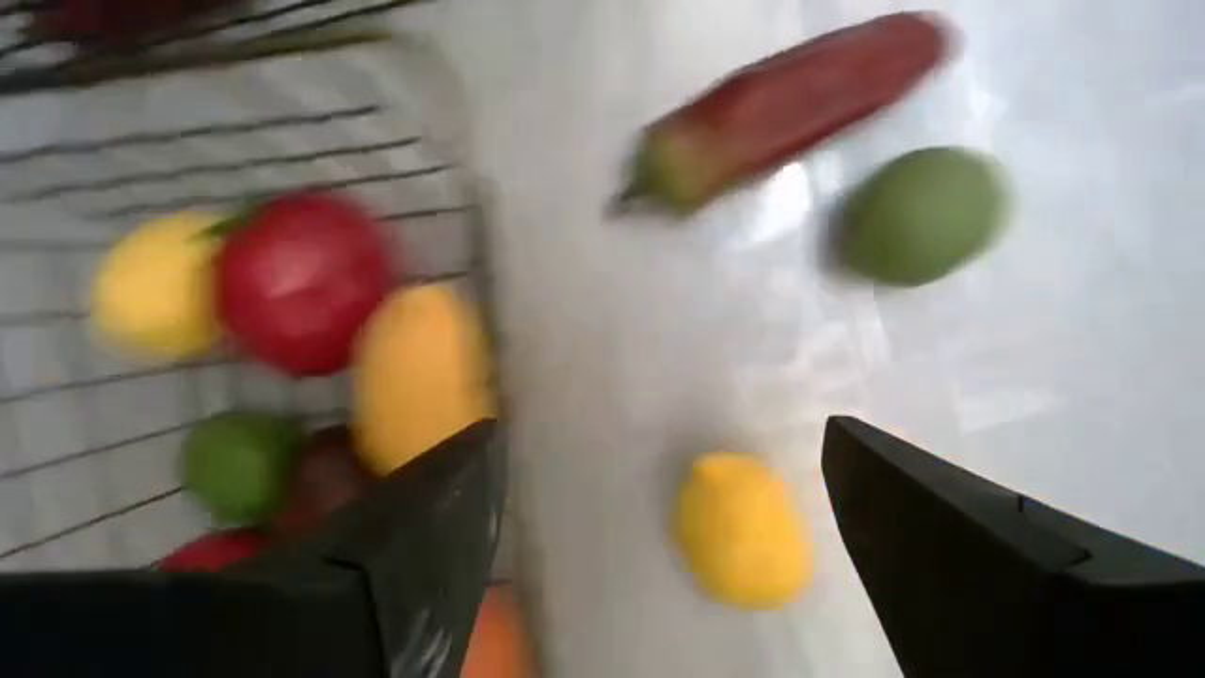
How much does the yellow lemon at pixel <742, 535> measure along its longest side?
68 mm

